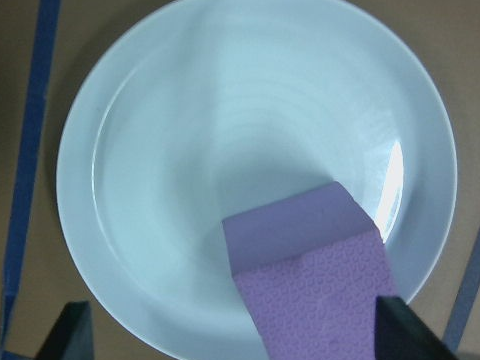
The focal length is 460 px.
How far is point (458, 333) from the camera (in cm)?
25.3
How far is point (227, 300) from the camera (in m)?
0.246
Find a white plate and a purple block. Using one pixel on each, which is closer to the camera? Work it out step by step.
White plate: pixel (164, 151), depth ~ 23.2 cm
Purple block: pixel (315, 291), depth ~ 18.4 cm
Depths: 18.4 < 23.2
Closer to the camera: purple block
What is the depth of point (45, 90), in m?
0.231
